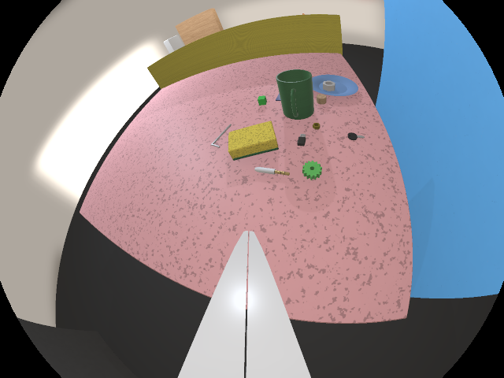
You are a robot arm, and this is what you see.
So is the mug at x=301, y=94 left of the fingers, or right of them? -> Right
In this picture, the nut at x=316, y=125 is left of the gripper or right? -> Right
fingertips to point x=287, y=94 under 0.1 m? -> No
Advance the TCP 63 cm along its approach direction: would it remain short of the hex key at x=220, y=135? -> No
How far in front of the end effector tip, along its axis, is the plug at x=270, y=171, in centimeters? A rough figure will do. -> 22 cm
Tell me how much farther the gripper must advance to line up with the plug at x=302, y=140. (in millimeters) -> 265 mm
